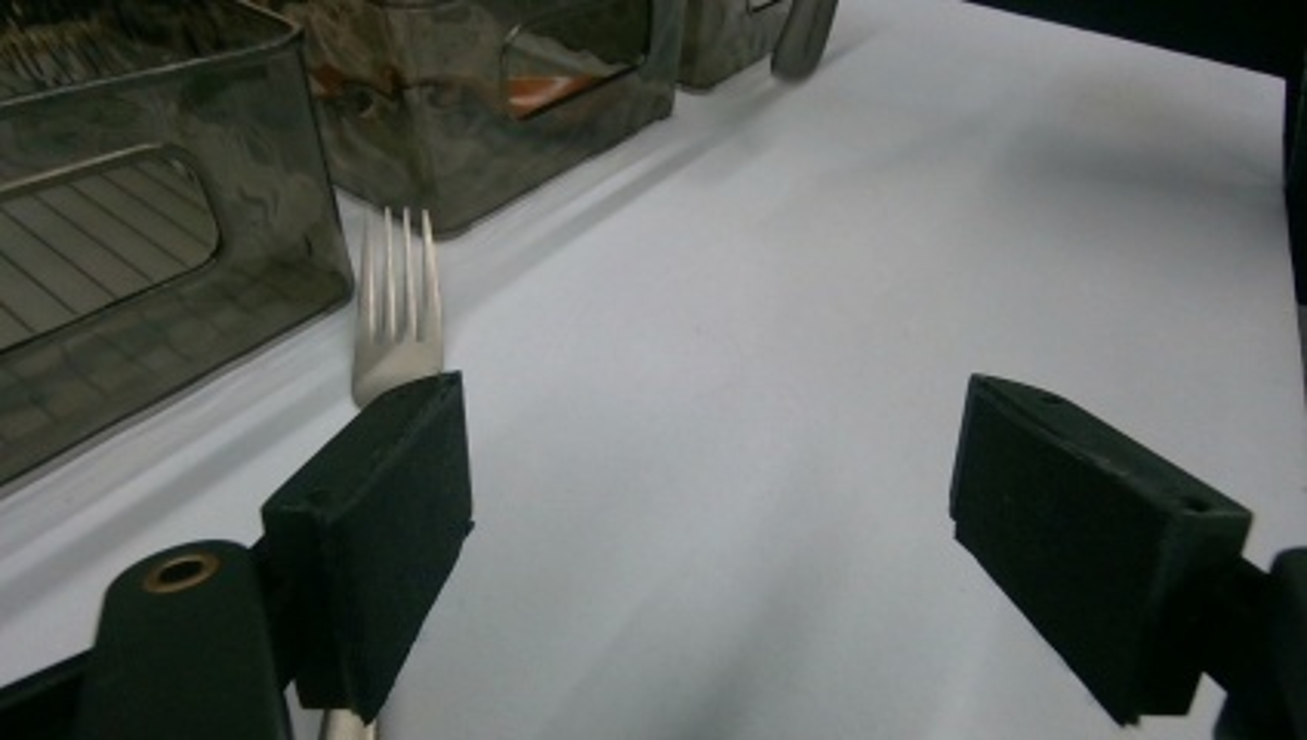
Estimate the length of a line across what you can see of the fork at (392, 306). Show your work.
Physical size ≈ 2.5 cm
Endpoints: (359, 306), (442, 306)
Size in pixels = 442 - 359 = 83 px
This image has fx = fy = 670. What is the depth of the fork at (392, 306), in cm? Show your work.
Depth = focal length * physical size / size in pixels = 670 * 2.5 / 83 = 20.2 cm
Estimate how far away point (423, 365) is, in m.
0.19
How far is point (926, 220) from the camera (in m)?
0.28
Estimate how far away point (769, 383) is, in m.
0.20
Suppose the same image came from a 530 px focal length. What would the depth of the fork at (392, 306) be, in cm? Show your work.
Depth = focal length * physical size / size in pixels = 530 * 2.5 / 83 = 16.0 cm
